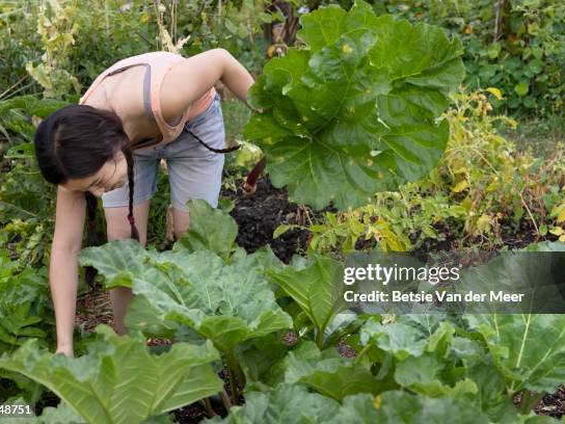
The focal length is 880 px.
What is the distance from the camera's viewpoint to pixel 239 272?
255 cm

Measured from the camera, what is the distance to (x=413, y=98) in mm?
2644

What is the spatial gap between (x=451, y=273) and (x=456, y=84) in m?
1.30

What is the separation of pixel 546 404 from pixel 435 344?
90 cm

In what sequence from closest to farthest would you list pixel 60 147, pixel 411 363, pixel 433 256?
pixel 411 363, pixel 60 147, pixel 433 256

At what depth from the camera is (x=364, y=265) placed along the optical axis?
274 centimetres

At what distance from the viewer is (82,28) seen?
4.93 metres

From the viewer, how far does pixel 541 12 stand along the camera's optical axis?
6844 millimetres

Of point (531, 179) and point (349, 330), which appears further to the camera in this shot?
point (531, 179)

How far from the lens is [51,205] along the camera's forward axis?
148 inches

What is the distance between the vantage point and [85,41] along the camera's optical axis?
4955 mm

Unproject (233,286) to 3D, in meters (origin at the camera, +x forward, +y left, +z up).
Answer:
(2.47, 0.14, -0.21)

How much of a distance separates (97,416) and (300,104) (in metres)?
1.05

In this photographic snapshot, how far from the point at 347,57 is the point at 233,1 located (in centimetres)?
300

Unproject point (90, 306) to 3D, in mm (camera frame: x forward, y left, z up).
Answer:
(3766, 823, -404)

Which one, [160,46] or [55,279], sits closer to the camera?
[55,279]

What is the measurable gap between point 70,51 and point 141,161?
142 cm

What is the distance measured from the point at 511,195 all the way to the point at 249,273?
205 centimetres

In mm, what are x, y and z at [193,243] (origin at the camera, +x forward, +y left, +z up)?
(2820, 285, -102)

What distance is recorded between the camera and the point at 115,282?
2301 mm

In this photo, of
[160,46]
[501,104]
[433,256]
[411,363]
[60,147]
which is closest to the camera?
[411,363]

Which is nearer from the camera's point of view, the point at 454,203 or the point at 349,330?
the point at 349,330

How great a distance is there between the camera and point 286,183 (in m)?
2.69
